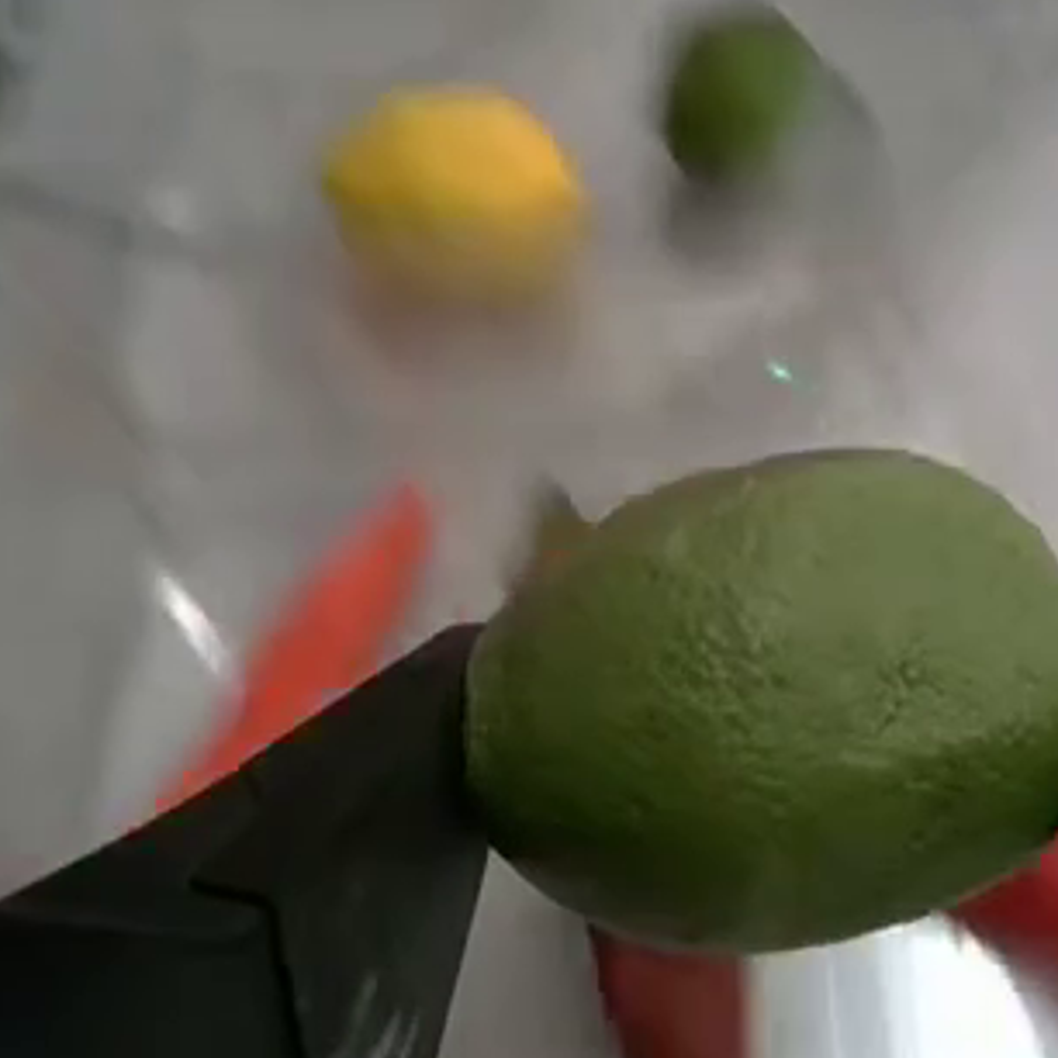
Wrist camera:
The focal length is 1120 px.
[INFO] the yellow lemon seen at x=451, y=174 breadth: 7.2 centimetres
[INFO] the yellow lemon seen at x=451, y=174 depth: 31.1 centimetres
